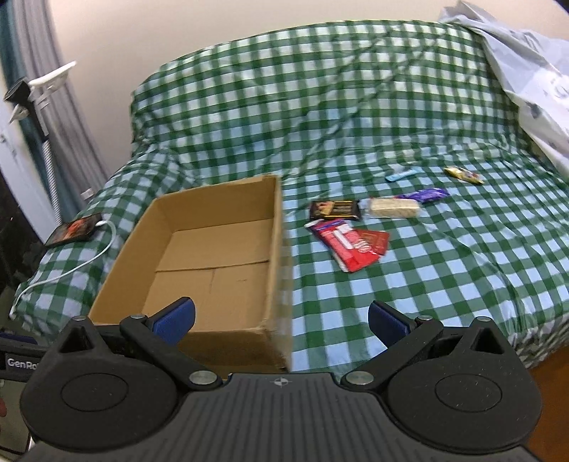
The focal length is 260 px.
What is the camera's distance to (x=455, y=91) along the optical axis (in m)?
0.62

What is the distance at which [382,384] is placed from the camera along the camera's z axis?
55 mm

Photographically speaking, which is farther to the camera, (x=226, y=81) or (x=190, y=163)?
(x=190, y=163)

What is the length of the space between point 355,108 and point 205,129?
0.45 meters

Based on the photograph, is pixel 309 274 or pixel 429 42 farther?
pixel 429 42

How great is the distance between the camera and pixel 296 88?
67.4 cm

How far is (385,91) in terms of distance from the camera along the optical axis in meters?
0.65

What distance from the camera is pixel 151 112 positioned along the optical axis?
2.334 ft

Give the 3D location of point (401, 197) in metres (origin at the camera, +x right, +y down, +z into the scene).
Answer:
(0.275, -0.093, 0.563)

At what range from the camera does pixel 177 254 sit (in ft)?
1.75

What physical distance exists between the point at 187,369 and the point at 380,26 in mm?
901

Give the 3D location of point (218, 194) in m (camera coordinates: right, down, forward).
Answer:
(-0.129, -0.091, 0.533)

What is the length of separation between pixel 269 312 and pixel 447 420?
23.8 cm

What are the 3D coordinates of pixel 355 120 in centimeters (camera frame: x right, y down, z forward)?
(21.4, -34.2, 69.7)

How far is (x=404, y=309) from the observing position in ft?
1.18

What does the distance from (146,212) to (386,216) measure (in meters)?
0.50

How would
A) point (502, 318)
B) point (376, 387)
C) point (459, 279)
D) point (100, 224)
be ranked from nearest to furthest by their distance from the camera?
point (376, 387)
point (502, 318)
point (459, 279)
point (100, 224)

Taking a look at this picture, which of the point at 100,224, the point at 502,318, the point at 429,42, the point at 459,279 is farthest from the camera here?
the point at 429,42

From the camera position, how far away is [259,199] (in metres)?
0.54

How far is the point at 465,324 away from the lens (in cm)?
30.4

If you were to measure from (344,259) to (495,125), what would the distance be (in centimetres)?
78.2

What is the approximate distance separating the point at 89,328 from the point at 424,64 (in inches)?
36.35
